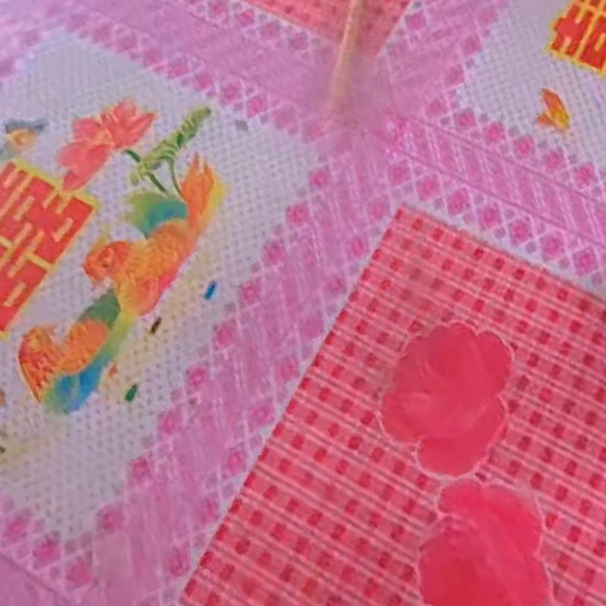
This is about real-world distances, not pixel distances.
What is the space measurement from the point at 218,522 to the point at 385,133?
0.281m

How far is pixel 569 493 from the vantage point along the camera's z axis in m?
0.434

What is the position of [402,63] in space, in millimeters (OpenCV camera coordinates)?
(75, -181, 522)

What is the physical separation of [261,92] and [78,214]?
158 millimetres

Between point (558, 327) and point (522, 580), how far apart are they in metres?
0.152

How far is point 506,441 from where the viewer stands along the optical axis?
1.466ft

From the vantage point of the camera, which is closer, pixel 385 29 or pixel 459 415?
pixel 459 415

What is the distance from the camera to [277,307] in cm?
48.2

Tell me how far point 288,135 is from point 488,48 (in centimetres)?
17.0

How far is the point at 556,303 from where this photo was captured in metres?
0.468

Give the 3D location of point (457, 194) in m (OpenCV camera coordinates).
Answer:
(0.110, -0.077, 0.496)

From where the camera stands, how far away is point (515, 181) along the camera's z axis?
49.5 centimetres

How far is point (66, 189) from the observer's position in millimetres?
522

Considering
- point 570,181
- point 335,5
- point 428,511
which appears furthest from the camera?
point 335,5

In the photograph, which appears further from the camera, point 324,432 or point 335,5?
point 335,5

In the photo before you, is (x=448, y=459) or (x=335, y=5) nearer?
(x=448, y=459)

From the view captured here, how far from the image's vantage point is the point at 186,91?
0.536 meters

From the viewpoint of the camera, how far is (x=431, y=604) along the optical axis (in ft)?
1.414

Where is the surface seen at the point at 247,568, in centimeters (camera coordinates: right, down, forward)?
(-3.1, 15.1, 44.2)

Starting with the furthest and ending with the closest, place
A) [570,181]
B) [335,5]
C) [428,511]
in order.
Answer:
1. [335,5]
2. [570,181]
3. [428,511]

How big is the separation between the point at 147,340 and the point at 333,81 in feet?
0.752

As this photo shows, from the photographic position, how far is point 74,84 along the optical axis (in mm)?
544

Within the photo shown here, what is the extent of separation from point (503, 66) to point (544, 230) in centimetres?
13.5
